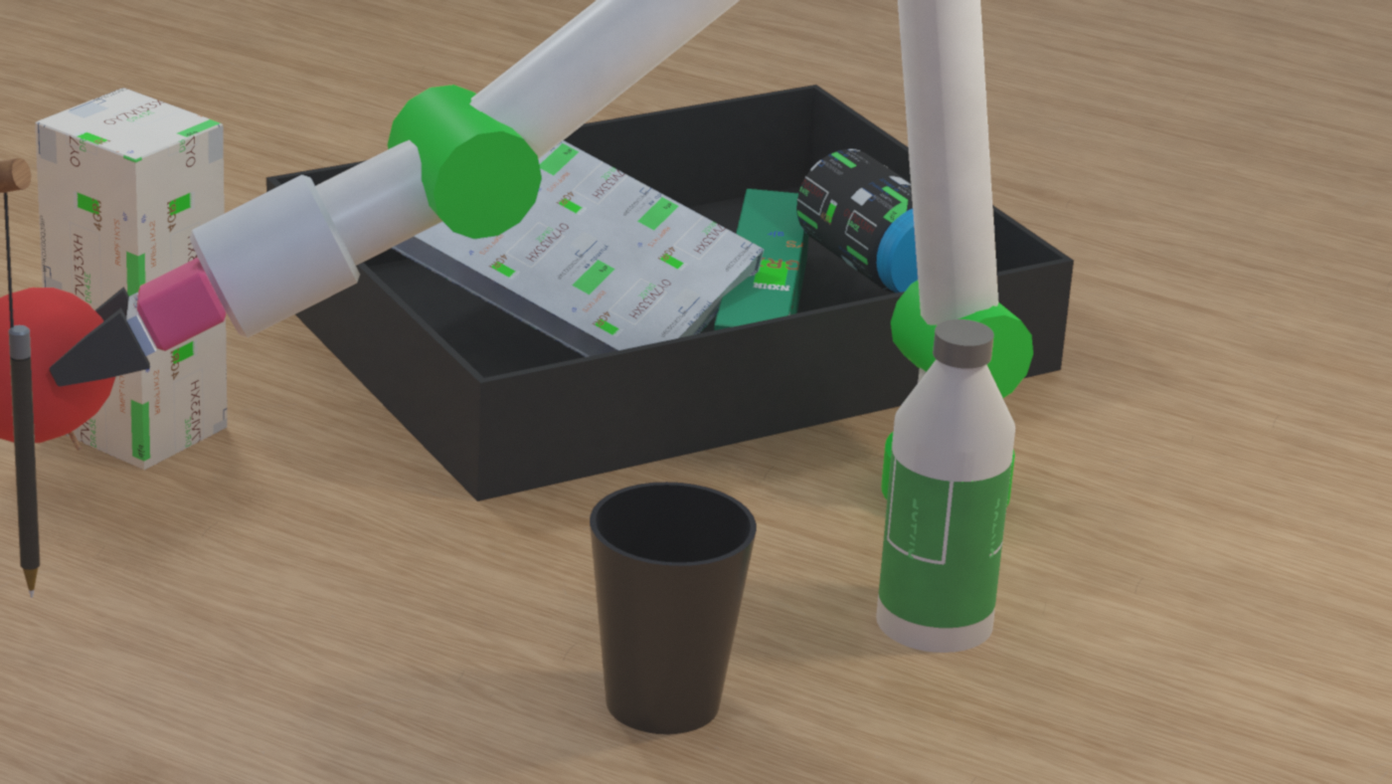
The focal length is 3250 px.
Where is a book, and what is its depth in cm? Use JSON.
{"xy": [597, 260], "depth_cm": 194.4}
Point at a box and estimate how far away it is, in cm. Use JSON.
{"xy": [130, 234], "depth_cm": 176.8}
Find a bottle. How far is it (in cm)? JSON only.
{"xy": [947, 498], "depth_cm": 166.5}
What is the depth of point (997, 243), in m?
2.032
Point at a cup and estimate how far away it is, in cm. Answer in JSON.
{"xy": [668, 603], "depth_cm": 157.8}
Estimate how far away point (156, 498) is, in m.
1.806
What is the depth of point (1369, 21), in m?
2.576
